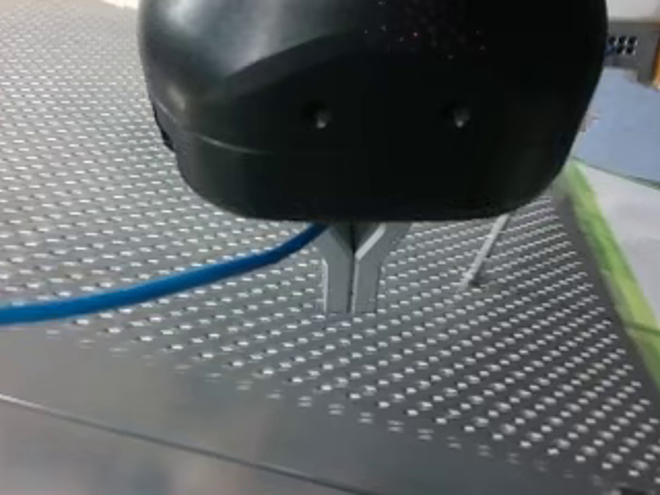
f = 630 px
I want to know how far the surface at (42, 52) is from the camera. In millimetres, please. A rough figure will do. 699 mm
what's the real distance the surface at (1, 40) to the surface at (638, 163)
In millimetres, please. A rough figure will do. 932 mm
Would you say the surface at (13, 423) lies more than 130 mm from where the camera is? Yes
